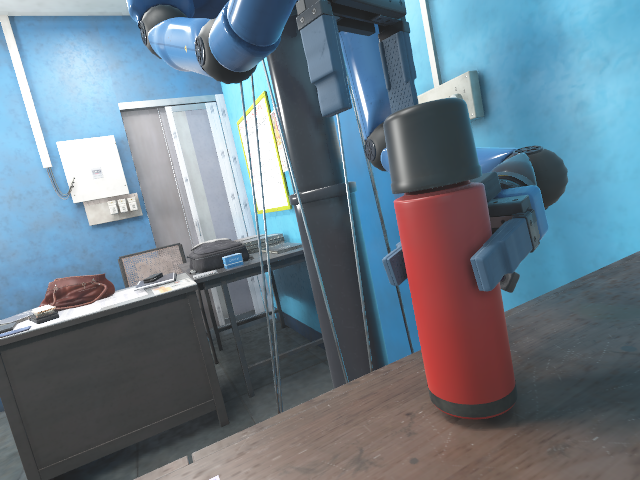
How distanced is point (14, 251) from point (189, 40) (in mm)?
3050

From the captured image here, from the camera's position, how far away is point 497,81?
103.6 cm

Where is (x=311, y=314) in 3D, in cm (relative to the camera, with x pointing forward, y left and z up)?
(278.6, 6.1, -53.8)

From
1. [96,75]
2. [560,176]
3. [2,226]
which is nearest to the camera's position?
[560,176]

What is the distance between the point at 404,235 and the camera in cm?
32.9

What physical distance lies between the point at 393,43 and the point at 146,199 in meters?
3.262

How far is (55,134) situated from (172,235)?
3.735 feet

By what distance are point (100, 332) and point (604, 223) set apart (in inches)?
76.03

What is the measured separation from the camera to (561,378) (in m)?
0.370

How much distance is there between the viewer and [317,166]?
3.192ft

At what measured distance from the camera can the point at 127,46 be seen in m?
3.138

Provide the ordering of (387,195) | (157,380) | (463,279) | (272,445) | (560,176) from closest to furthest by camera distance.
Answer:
1. (463,279)
2. (272,445)
3. (560,176)
4. (387,195)
5. (157,380)

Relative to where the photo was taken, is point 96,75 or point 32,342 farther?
point 96,75

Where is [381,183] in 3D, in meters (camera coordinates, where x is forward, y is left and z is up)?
(1.645, -0.262, 0.241)

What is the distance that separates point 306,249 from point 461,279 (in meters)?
0.738

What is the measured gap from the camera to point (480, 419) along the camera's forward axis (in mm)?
336

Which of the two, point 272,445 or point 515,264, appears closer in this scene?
point 515,264

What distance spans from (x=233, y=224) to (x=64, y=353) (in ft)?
6.483

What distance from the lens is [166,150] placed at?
331.8 cm

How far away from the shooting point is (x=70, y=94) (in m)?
2.981

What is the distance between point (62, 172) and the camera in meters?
2.969

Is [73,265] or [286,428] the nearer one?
[286,428]

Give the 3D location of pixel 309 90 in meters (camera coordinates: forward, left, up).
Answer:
(0.946, 0.026, 0.366)
